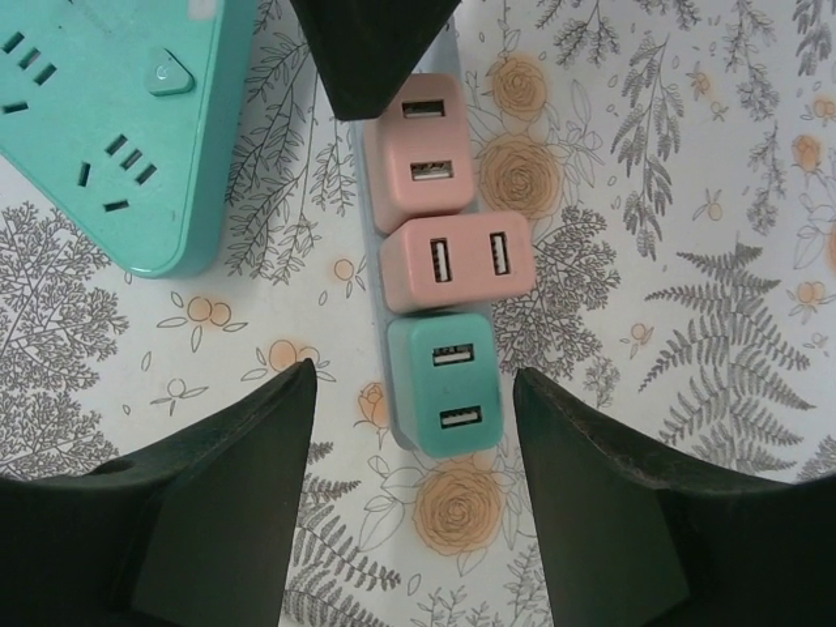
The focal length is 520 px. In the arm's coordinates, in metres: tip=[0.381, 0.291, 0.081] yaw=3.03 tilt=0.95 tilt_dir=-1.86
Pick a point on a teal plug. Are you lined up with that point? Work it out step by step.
Teal plug: pixel (443, 387)
Spot straight below the gripper: (414, 377)
Gap right in the image ≈ 0.006 m
Gap up in the image ≈ -0.002 m
Image right, in the arm's axes = (cos(yaw), sin(yaw)) = (cos(3.03), sin(3.03)) = (-0.994, 0.111)
Image up, in the arm's axes = (-sin(yaw), cos(yaw)) = (-0.111, -0.994)
Move = gap right * image right + gap up * image up = 0.006 * (-0.994, 0.111) + (-0.002) * (-0.111, -0.994) = (-0.006, 0.003) m
Target = tip + move = (0.381, 0.291) + (-0.006, 0.003) = (0.375, 0.294) m
Distance to move = sqrt((-0.006)^2 + 0.003^2) = 0.007 m
Lined up (within 0.02 m)? 0.007 < 0.02, so yes
